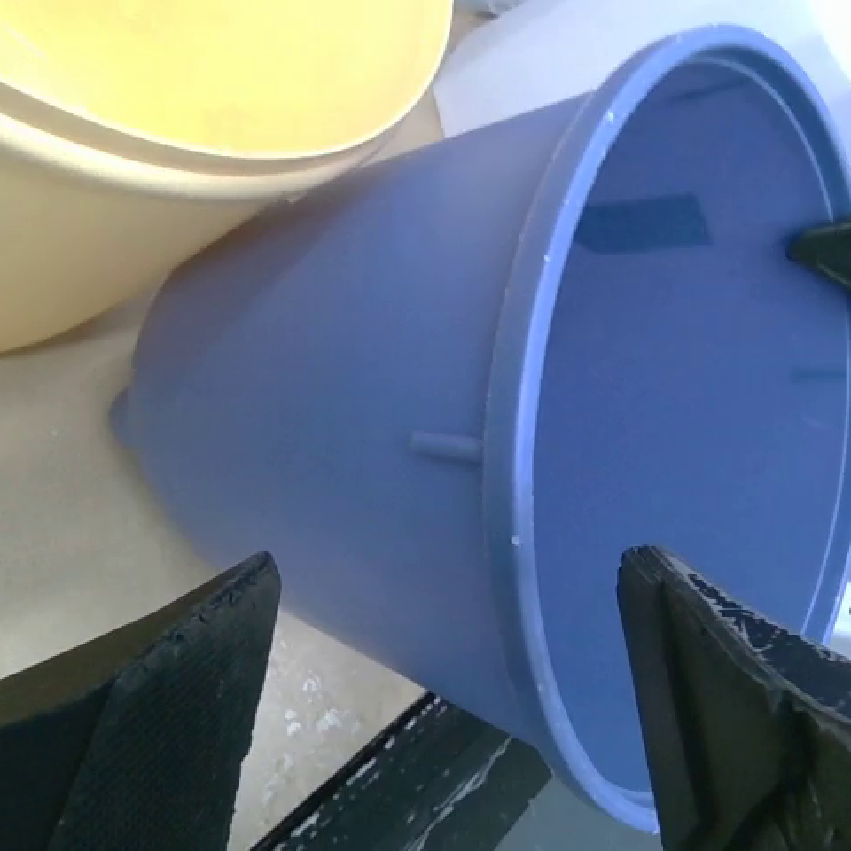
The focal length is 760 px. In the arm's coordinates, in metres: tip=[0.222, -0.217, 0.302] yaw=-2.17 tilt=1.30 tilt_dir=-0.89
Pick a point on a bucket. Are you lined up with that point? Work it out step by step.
Bucket: at (504, 371)
Going straight down, the gripper lands at: (9, 637)
Gap right in the picture ≈ 0.003 m
Gap up in the picture ≈ 0.040 m
Picture right, in the arm's axes = (cos(yaw), sin(yaw)) = (cos(-2.17), sin(-2.17)) = (-0.564, -0.826)
Picture up, in the arm's axes = (-sin(yaw), cos(yaw)) = (0.826, -0.564)
Move = gap right × picture right + gap up × picture up = 0.003 × (-0.564, -0.826) + 0.040 × (0.826, -0.564) = (0.031, -0.025) m
Target = tip + move = (0.222, -0.217) + (0.031, -0.025) = (0.253, -0.242) m
Length of the move = √(0.031² + (-0.025)²) = 0.040 m
Lined up (within 0.02 m)? 0.040 ≥ 0.02, so no
